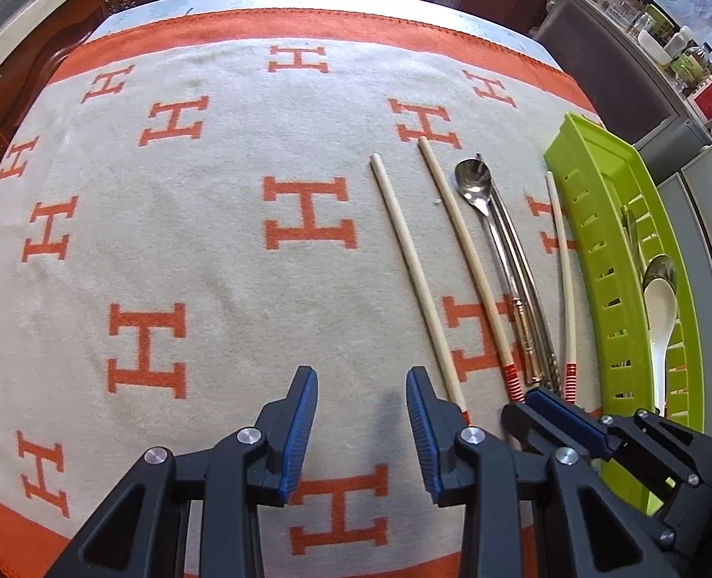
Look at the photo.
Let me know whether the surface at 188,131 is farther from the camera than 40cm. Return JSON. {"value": false}
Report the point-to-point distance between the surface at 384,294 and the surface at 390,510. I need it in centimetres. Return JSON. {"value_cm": 10.8}
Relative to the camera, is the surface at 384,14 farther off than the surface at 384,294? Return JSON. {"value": true}
